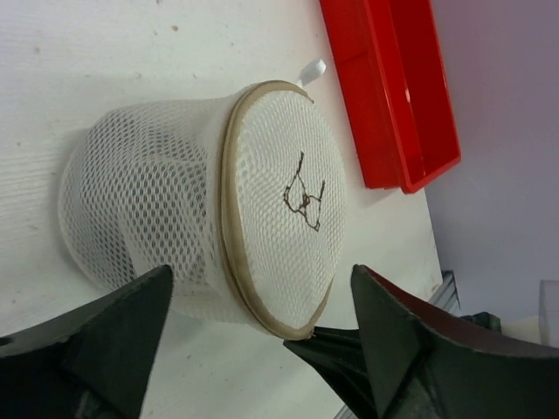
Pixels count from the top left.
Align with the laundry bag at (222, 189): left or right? left
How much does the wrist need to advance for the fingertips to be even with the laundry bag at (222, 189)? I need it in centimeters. 3.4 cm.
